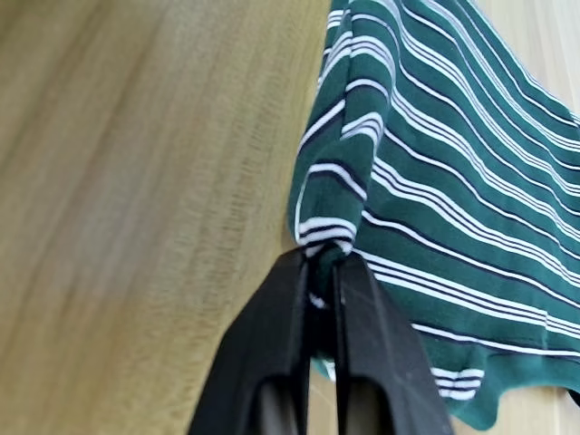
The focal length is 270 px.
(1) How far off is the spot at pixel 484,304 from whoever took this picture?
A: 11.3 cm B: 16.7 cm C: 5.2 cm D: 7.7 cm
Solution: B
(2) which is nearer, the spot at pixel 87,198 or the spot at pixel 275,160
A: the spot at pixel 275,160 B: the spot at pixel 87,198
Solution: B
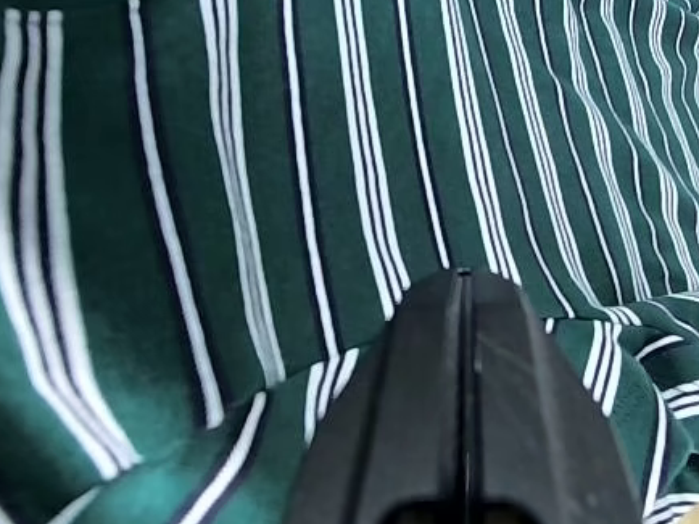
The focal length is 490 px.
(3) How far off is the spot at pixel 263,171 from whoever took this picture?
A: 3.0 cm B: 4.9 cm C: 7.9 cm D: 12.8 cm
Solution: D
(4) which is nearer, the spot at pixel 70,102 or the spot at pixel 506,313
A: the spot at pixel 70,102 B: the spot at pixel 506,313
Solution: B
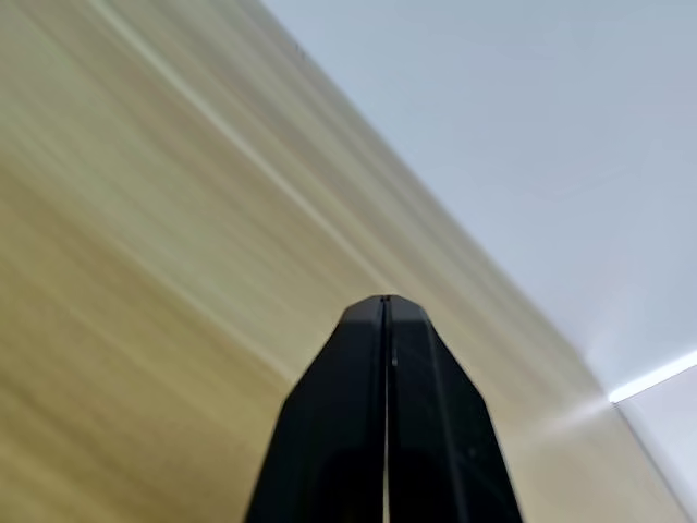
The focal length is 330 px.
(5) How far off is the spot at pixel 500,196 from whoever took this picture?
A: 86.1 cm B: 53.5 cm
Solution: B
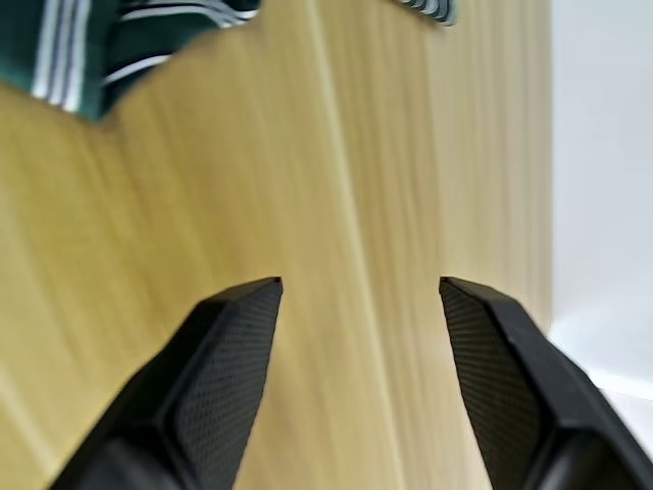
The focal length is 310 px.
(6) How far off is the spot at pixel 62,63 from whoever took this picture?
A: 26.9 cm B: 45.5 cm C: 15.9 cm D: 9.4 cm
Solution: D
